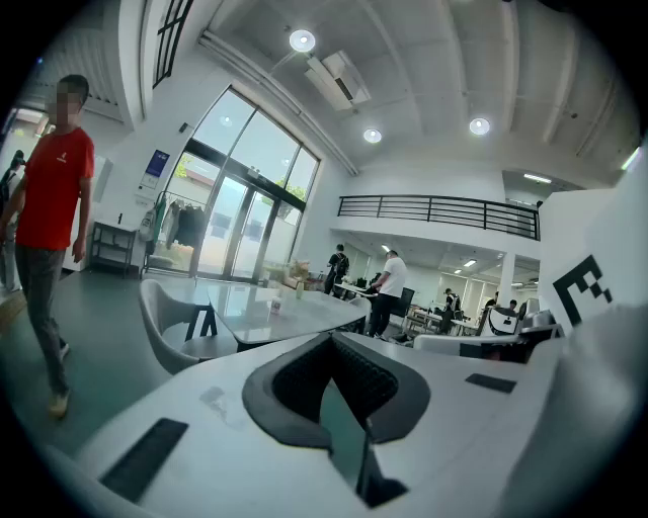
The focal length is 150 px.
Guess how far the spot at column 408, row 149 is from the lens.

3.80 meters

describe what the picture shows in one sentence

a fisheye view of a bright, high-ceilinged workspace with white tables, chairs, big glass doors, an upper railing and several people, with a dark gripper in the foreground.

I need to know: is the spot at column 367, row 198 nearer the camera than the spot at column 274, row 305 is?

no

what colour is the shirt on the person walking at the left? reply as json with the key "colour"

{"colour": "red"}

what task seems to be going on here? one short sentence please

no clear task is underway; the black gripper is empty above a white surface while people walk and stand around the room.

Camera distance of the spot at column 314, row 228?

4.76 meters

